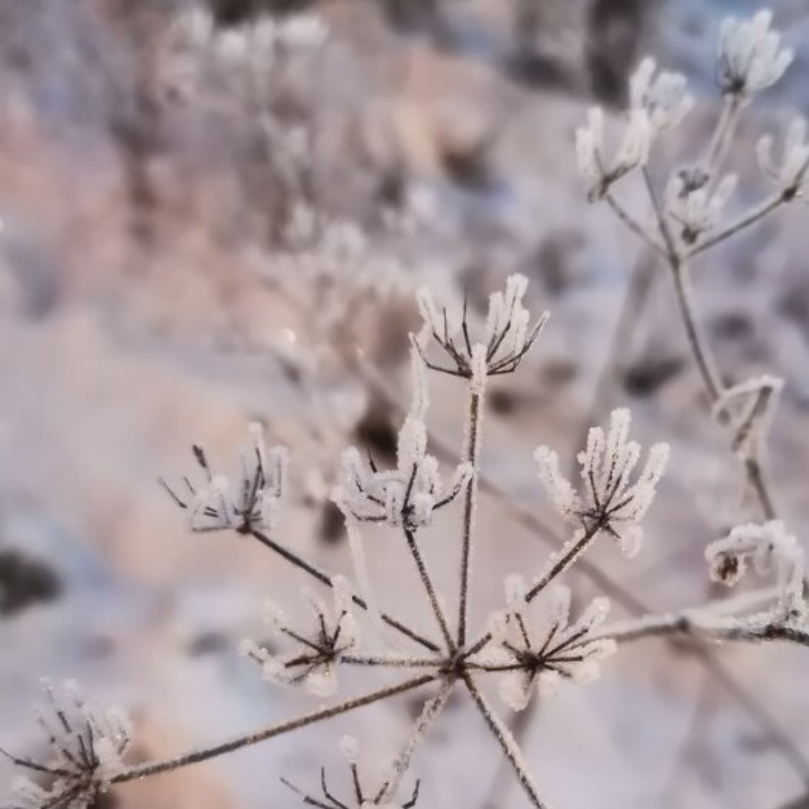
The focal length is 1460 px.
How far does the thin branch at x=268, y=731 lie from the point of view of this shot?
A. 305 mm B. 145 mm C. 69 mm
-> B.
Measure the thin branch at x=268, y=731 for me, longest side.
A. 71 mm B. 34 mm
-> B.
